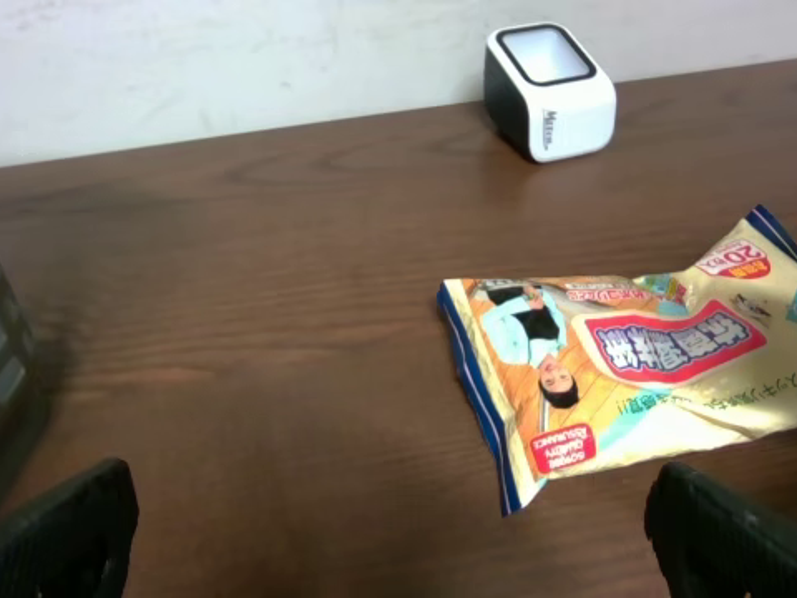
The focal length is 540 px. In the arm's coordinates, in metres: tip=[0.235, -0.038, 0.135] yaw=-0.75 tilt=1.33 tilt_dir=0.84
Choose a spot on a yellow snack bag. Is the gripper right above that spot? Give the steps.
Yellow snack bag: pixel (621, 372)
Going straight down, the gripper lands: below the image
Gap right in the image ≈ 0.111 m
Gap up in the image ≈ 0.131 m
Image right, in the arm's axes = (cos(yaw), sin(yaw)) = (cos(-0.75), sin(-0.75)) = (0.732, -0.682)
Image up, in the arm's axes = (-sin(yaw), cos(yaw)) = (0.682, 0.732)
Move = gap right * image right + gap up * image up = 0.111 * (0.732, -0.682) + 0.131 * (0.682, 0.732) = (0.171, 0.020) m
New position = tip + move = (0.235, -0.038) + (0.171, 0.020) = (0.406, -0.018) m
Length of the move = sqrt(0.171^2 + 0.020^2) = 0.172 m
Lined up (within 0.02 m)? 0.172 >= 0.02, so no
